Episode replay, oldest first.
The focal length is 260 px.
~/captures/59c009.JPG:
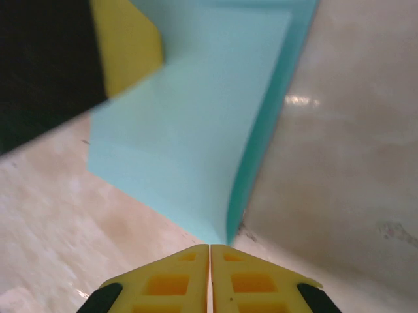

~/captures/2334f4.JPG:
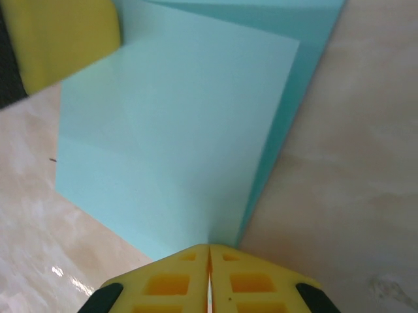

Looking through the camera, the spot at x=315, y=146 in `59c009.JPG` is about 89 mm away.
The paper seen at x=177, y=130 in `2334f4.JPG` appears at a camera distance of 90 mm.
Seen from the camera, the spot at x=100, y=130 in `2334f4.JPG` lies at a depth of 107 mm.
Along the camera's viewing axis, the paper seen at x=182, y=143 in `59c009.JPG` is 114 mm out.
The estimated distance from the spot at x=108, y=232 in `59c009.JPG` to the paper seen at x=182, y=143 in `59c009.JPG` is 79 mm.
